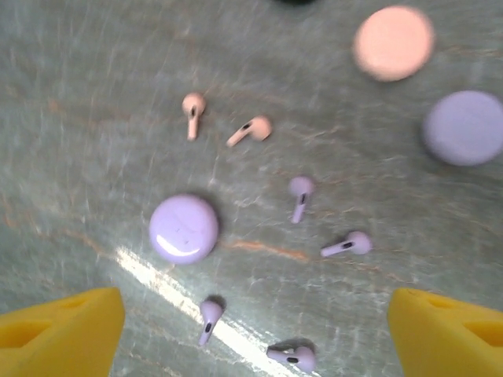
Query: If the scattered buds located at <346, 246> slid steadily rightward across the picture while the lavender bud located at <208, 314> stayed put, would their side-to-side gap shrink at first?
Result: no
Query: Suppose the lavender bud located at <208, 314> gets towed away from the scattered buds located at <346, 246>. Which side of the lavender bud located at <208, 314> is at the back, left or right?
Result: right
